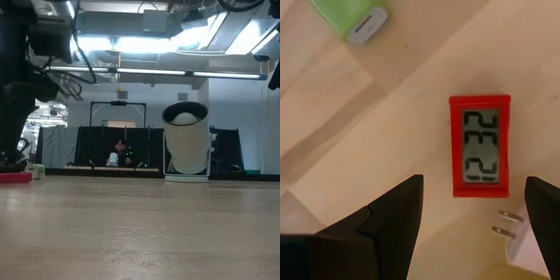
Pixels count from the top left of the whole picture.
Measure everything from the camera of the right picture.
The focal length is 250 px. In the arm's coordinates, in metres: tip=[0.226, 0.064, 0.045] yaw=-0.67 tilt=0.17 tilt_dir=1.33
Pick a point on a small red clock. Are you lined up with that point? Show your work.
Small red clock: pixel (480, 145)
Going straight down, the gripper lands at: (472, 159)
Gap right in the picture ≈ 0.004 m
Gap up in the picture ≈ 0.008 m
Picture right, in the arm's axes = (cos(yaw), sin(yaw)) = (cos(-0.67), sin(-0.67)) = (0.784, -0.621)
Picture up, in the arm's axes = (-sin(yaw), cos(yaw)) = (0.621, 0.784)
Move = gap right · picture right + gap up · picture up = 0.004 · (0.784, -0.621) + 0.008 · (0.621, 0.784) = (0.008, 0.004) m
Goal = tip + move = (0.226, 0.064) + (0.008, 0.004) = (0.234, 0.068) m
Length of the move = √(0.008² + 0.004²) = 0.009 m
Lined up (within 0.02 m)? 0.009 < 0.02, so yes
